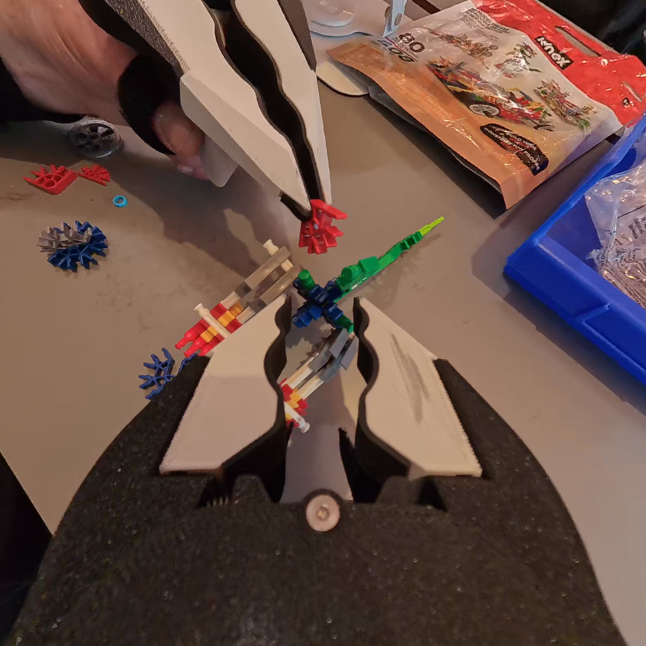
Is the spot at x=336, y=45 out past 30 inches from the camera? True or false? False
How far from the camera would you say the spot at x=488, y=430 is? 2.8 inches
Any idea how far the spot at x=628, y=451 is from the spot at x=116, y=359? 14.0 inches
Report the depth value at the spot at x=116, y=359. 7.3 inches
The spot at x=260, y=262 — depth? 8.7 inches
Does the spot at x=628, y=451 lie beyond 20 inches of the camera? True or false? False
